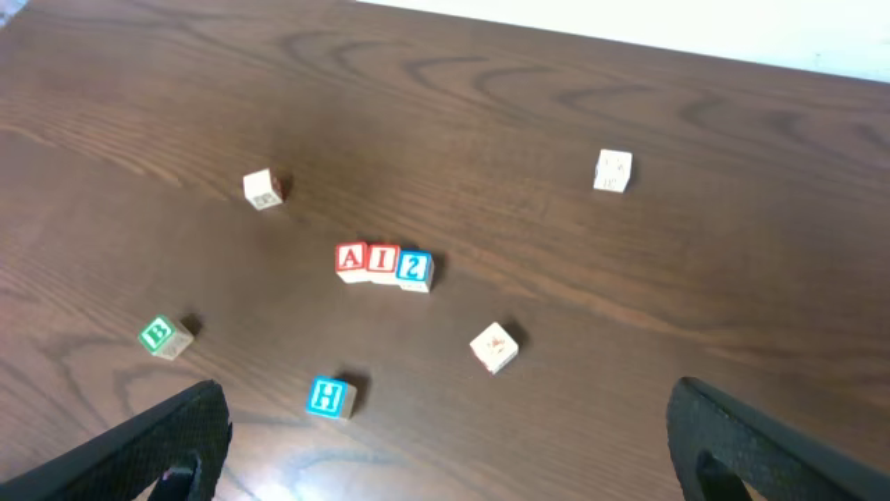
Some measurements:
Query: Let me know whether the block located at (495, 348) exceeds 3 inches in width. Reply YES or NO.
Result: NO
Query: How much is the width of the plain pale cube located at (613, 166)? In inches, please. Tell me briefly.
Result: 1.3 inches wide.
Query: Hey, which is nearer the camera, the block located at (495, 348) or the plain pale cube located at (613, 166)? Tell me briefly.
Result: The block is closer to the camera.
